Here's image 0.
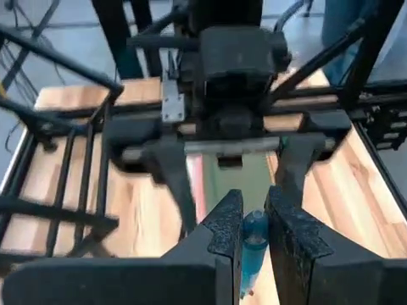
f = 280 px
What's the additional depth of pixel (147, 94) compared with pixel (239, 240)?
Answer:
63.4 cm
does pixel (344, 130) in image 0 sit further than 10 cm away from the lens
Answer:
Yes
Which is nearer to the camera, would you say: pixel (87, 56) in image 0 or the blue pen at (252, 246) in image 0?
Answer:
The blue pen at (252, 246) in image 0
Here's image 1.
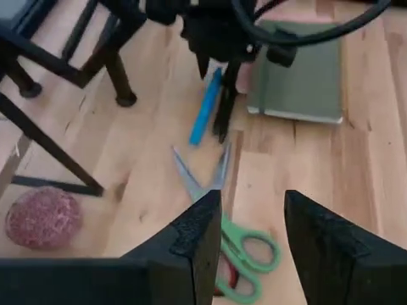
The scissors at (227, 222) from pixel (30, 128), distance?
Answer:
20.0 cm
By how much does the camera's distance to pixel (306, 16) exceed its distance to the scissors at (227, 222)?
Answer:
18.0 cm
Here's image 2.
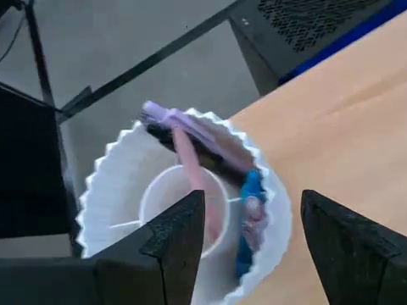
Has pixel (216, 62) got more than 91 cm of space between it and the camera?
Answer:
Yes
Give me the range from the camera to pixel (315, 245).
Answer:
8.8 cm
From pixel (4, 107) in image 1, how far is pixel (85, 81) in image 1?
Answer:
20.1 cm
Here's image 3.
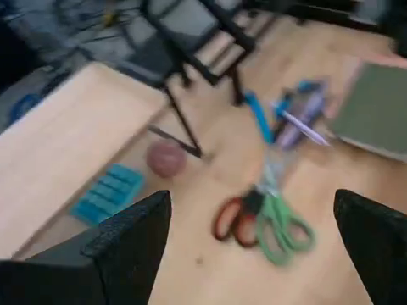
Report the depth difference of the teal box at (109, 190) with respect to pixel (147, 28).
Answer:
-174.0 cm
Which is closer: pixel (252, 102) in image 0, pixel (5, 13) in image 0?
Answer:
Pixel (252, 102) in image 0
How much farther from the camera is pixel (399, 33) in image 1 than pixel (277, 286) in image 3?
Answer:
10.9 cm
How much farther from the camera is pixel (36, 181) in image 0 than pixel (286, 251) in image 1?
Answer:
28.1 cm
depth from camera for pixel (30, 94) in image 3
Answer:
211.5 cm
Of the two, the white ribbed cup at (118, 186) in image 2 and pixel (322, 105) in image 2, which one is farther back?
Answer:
Pixel (322, 105) in image 2
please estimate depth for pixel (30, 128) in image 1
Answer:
20.8 cm
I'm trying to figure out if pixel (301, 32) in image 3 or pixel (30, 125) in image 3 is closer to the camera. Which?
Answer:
Pixel (30, 125) in image 3
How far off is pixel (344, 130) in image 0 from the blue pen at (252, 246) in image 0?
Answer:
14.6 cm
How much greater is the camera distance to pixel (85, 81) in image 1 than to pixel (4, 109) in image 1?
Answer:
18.8 cm
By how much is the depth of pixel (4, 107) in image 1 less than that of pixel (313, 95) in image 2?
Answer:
7.3 cm
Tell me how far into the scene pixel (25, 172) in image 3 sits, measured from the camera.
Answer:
37.1 cm
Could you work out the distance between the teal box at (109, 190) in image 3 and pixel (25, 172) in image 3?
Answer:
13.1 cm
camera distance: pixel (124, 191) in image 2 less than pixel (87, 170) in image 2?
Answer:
Yes
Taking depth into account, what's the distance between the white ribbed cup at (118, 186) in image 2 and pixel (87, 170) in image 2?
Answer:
141.9 cm
